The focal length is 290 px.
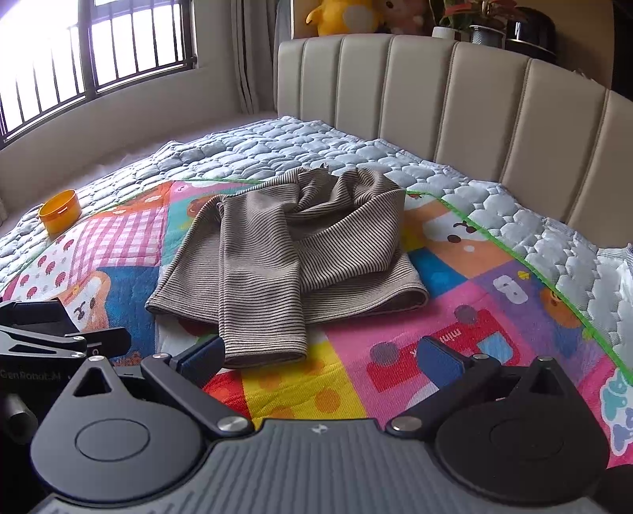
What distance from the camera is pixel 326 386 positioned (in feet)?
0.833

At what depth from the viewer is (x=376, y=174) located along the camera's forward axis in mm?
466

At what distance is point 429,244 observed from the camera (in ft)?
1.379

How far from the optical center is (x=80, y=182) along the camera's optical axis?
1.035 m

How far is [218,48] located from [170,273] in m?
1.758

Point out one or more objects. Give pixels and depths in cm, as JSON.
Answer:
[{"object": "cuff", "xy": [265, 352], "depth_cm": 26.9}]

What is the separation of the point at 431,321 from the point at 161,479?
0.979ft

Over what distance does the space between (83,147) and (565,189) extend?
2073 millimetres

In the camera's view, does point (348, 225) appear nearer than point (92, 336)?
No

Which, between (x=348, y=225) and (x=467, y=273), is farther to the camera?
(x=348, y=225)

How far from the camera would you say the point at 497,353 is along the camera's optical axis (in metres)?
0.255

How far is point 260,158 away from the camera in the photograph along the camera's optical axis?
27.31 inches

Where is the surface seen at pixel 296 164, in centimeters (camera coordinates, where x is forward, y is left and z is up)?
(65.8, 5.2, 24.0)

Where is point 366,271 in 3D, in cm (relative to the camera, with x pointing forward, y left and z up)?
(35.9, -5.7, -0.4)

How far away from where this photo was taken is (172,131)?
1.482m

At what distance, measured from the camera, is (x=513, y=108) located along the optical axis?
46.3 centimetres

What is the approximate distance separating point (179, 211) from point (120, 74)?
150.3 centimetres

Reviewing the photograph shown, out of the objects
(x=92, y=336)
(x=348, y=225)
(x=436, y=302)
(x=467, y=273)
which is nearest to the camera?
(x=92, y=336)
